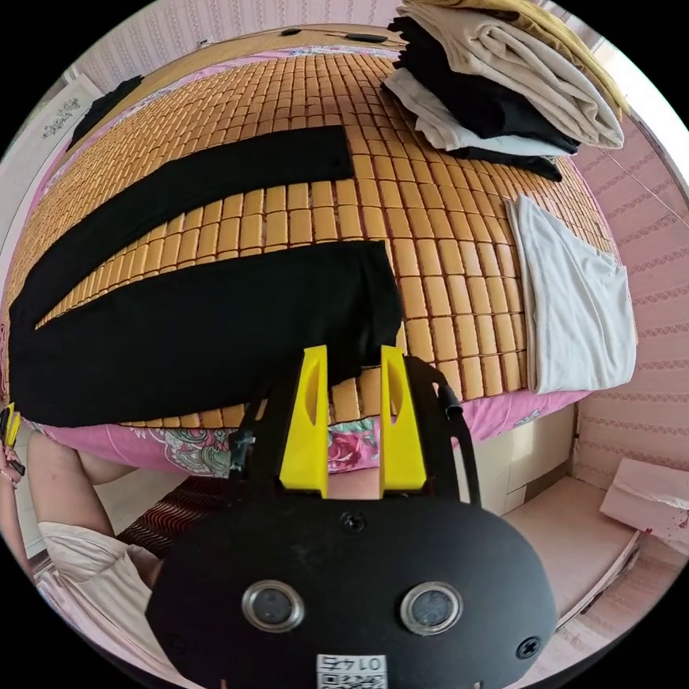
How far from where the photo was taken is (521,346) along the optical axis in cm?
20.9

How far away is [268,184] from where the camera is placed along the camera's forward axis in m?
0.217

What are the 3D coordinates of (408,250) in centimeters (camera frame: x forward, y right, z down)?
(21.8, 6.7, -10.0)

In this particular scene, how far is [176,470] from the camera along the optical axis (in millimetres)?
212

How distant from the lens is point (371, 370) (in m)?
0.204

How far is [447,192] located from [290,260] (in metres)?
0.217

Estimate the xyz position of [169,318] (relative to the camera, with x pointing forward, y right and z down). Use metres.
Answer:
(0.194, -0.186, -0.028)

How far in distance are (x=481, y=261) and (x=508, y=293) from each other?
5.0cm

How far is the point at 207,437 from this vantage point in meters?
0.193

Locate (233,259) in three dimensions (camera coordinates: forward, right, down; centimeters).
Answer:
(20.5, -11.5, -8.8)

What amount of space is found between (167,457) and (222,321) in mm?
182

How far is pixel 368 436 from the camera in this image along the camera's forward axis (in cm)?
20.2

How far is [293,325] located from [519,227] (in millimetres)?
313

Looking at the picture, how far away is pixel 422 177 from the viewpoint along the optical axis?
9.05 inches

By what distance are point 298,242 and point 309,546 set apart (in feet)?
0.762

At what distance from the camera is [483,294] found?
0.215 meters

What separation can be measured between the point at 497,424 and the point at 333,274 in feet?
0.845

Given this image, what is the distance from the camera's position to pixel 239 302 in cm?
20.1
